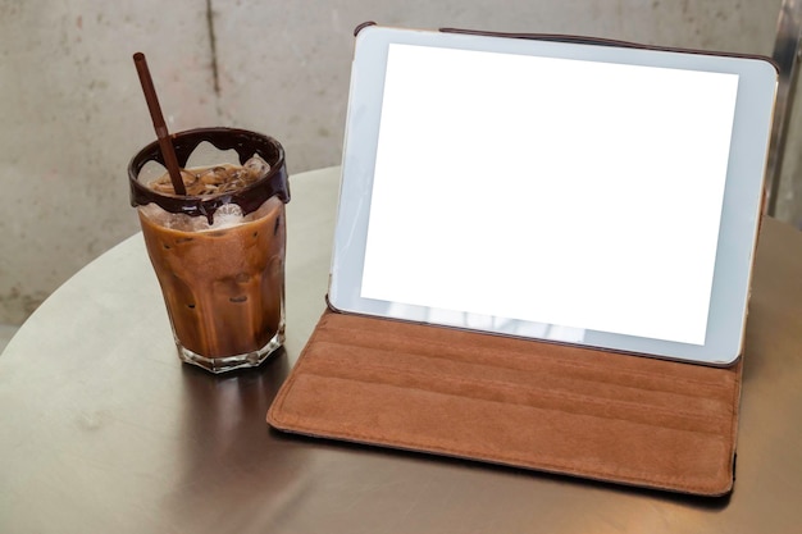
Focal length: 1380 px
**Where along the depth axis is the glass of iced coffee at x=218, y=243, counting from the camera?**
approximately 76.8 cm

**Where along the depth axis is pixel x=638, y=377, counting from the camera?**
approximately 77.4 cm

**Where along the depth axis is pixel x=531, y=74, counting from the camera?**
approximately 80.0 cm

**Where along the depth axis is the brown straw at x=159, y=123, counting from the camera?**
approximately 77.1 cm

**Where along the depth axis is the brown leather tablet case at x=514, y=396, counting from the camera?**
approximately 76.0 cm

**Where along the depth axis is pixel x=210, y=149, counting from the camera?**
approximately 82.8 cm

